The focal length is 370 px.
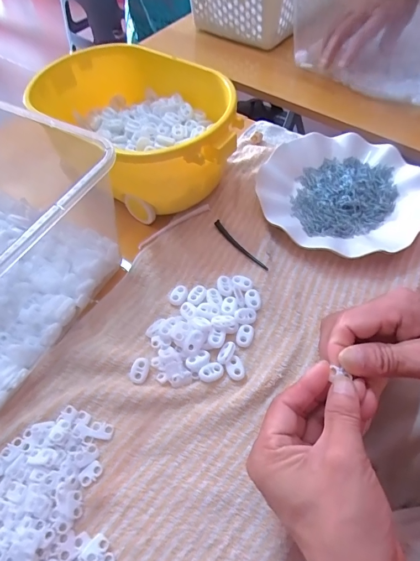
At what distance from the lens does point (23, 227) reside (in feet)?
1.267

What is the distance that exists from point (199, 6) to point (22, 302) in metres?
0.607

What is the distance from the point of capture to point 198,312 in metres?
0.344

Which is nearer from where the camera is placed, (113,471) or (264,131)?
(113,471)

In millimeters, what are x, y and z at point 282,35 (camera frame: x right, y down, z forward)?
(123, -415, 619)

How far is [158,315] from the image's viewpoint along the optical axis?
14.00 inches

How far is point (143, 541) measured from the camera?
260 mm

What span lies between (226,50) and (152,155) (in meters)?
0.451

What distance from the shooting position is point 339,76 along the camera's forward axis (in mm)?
555

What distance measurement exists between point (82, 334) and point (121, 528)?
16.2cm

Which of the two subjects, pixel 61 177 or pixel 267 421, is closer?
pixel 267 421

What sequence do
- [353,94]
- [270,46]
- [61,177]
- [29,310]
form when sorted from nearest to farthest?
[29,310] < [61,177] < [353,94] < [270,46]

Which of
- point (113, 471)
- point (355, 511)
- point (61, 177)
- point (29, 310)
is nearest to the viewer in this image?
point (355, 511)

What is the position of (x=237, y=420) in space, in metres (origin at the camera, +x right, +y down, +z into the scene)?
(0.022, 0.115, 0.300)

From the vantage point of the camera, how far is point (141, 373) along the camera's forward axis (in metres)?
0.321

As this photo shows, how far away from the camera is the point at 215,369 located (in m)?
0.318

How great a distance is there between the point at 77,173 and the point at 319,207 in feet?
0.987

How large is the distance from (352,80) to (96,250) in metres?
0.464

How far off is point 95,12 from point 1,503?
5.578ft

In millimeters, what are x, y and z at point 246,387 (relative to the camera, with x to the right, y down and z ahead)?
(31, 91, 312)

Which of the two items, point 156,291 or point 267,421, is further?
point 156,291

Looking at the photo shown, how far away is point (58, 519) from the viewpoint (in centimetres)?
26.4

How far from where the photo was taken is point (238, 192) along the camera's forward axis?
44.8 centimetres
